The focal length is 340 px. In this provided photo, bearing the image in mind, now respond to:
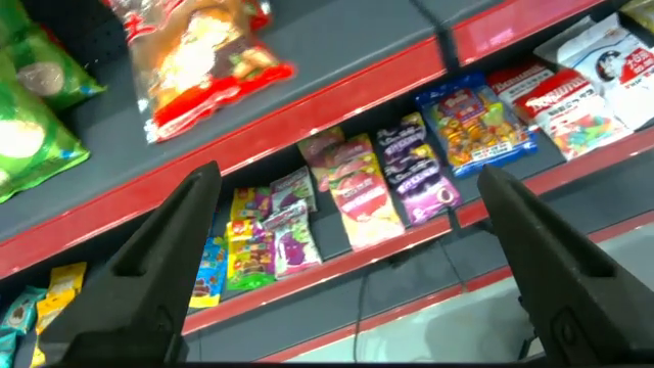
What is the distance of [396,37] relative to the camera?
1.101ft

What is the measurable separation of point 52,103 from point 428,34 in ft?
1.756

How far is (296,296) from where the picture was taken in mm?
1060

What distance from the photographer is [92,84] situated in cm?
51.2

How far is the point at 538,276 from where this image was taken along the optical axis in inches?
3.78

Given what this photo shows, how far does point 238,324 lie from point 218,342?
8.5cm

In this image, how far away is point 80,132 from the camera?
1.576 ft

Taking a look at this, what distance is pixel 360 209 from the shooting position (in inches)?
27.56

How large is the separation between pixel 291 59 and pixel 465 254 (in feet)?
2.713

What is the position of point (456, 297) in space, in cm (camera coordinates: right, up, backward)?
(39.8, -31.9, -101.4)

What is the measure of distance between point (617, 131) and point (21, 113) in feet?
3.120

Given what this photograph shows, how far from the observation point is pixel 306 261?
0.687 m

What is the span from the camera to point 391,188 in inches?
28.11

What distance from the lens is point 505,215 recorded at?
113mm

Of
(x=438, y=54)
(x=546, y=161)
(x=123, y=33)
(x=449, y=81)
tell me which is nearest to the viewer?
(x=438, y=54)

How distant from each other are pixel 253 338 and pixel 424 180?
731 millimetres

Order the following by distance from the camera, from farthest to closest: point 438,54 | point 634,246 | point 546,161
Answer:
1. point 634,246
2. point 546,161
3. point 438,54

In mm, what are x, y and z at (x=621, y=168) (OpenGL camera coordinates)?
(876, 72, -982)

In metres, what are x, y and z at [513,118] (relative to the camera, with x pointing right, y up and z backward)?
(0.387, 0.152, -0.684)

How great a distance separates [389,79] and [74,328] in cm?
32.9

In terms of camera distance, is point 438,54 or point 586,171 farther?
point 586,171

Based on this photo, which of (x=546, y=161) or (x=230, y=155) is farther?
(x=546, y=161)

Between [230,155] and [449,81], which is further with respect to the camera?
[449,81]
